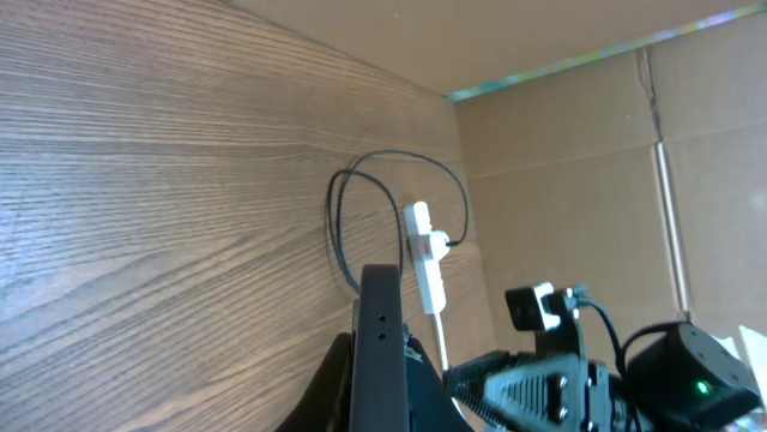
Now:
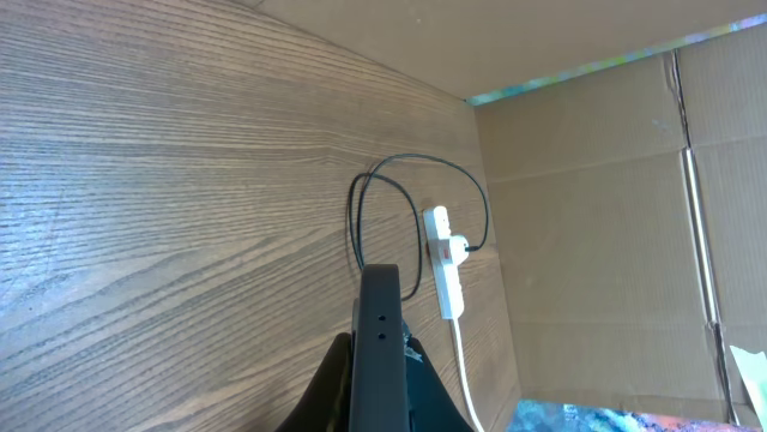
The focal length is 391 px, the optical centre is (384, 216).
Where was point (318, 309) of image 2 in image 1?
[298, 307]
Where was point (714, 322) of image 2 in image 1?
[686, 310]
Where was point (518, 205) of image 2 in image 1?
[498, 200]
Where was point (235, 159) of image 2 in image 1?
[209, 156]
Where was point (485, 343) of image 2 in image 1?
[467, 337]
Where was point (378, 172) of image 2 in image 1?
[357, 168]
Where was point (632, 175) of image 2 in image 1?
[607, 169]
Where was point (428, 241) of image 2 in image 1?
[408, 237]
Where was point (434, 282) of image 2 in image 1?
[415, 278]
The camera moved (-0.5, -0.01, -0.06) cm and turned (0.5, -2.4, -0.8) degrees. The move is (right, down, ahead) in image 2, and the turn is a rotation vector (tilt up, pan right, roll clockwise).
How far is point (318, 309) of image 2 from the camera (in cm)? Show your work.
Same point in image 1: (298, 307)
Lens distortion: small
With the camera's turn undone = (298, 307) rotated by (-0.5, 2.4, 0.8) degrees = (314, 309)
Parallax in x = 314 - 318 = -4 px, too small to triangulate
Depth by eye ≈ 45.8 cm
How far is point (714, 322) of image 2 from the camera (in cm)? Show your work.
Same point in image 1: (686, 310)
Lens distortion: small
With the camera's turn undone = (686, 310) rotated by (-0.5, 2.4, 0.8) degrees = (712, 321)
Parallax in x = 712 - 714 = -2 px, too small to triangulate
Depth by eye ≈ 81.8 cm
